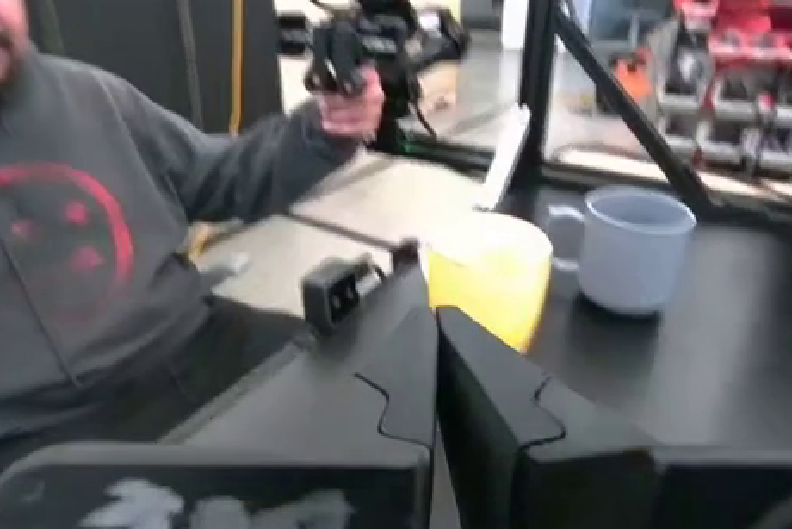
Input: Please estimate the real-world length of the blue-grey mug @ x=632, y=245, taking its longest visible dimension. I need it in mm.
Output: About 116 millimetres.
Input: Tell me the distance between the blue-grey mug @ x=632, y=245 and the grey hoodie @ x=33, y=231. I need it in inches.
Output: About 22.5 inches.
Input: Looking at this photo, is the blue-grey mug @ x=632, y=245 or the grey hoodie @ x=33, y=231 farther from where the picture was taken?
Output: The grey hoodie.
